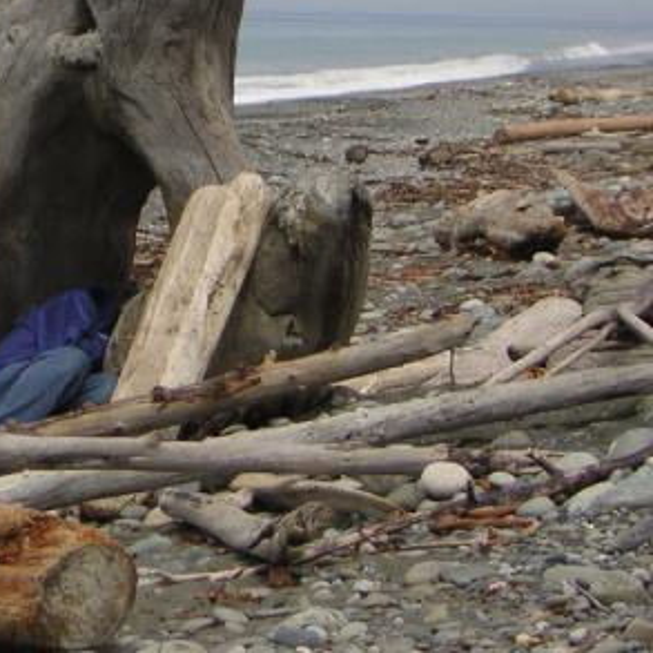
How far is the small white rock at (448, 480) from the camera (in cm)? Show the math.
Edges: (417, 479), (472, 479)
Real span ≈ 17.0 cm
Apparent span = 472 − 417 = 55 px
Focal length ≈ 4450 px
Depth = focal length × real span / apparent span = 4450 × 17.0 / 55 = 1375.5 cm
